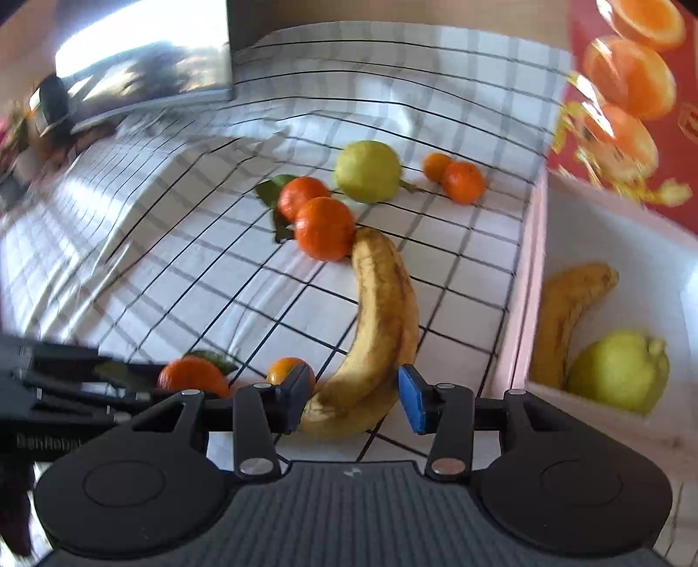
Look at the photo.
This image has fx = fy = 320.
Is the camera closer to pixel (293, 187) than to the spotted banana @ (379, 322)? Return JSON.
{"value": false}
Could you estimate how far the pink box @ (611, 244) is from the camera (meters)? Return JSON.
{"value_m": 0.218}
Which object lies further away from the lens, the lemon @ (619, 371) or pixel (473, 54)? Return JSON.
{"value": "pixel (473, 54)"}
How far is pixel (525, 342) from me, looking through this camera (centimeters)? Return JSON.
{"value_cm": 12.8}
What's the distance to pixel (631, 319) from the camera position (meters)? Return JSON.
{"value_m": 0.194}
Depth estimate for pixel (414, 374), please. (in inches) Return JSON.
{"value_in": 4.5}
